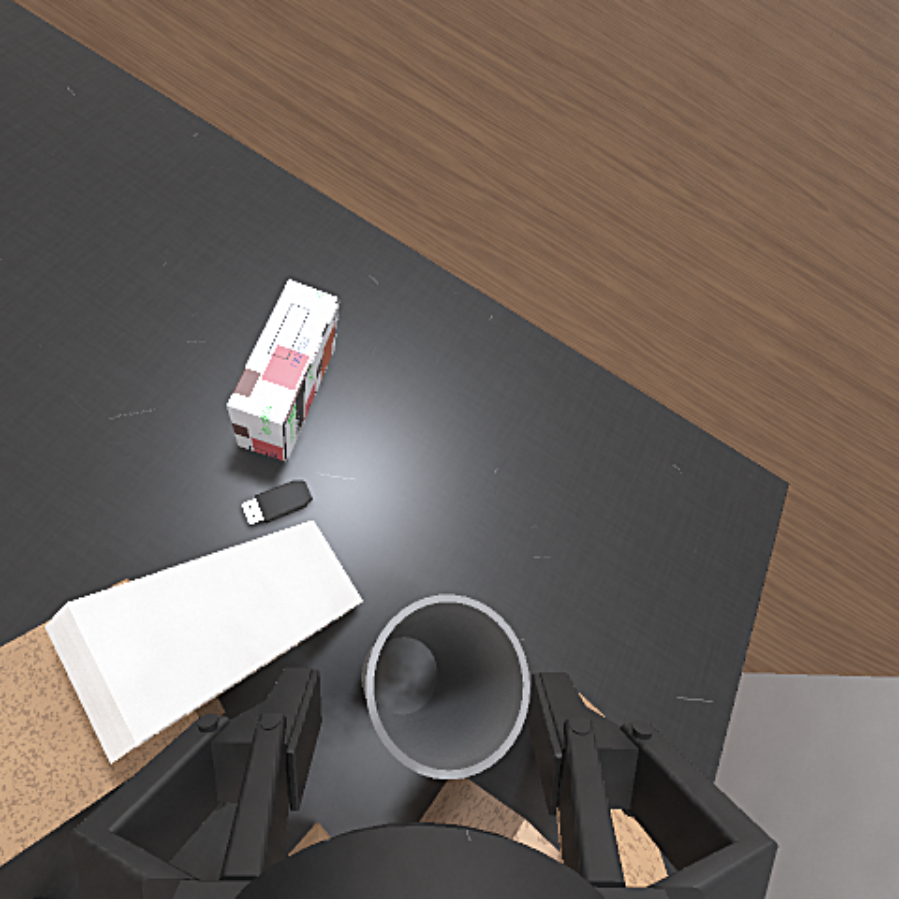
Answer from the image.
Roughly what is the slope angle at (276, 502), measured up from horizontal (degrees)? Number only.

1

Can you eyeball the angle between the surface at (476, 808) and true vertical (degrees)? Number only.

0

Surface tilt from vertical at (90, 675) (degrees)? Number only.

44

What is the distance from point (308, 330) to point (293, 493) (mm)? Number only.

101

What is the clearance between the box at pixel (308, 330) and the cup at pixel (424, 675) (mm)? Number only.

120

